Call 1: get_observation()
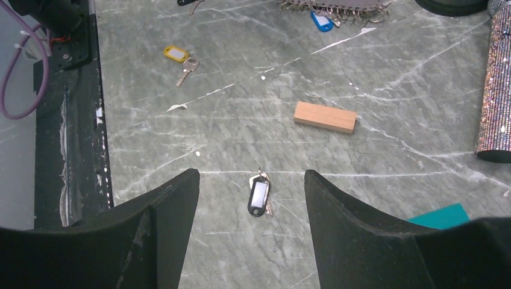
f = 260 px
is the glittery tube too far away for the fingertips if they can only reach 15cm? yes
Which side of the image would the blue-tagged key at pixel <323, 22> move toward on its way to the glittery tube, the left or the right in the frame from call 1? right
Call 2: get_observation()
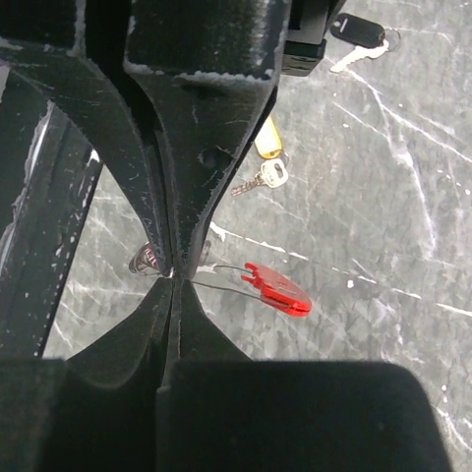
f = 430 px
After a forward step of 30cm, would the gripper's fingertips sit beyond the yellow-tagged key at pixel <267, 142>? yes
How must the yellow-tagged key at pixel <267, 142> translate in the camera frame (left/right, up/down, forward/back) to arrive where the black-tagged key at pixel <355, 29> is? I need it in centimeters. right 7.7cm, up 9.9cm and back 1.0cm
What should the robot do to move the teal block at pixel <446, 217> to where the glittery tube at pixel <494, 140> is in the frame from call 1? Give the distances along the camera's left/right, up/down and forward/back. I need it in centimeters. right 4.9cm, up 8.1cm and back 0.1cm
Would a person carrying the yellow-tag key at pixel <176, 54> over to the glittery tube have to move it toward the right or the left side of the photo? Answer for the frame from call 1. right
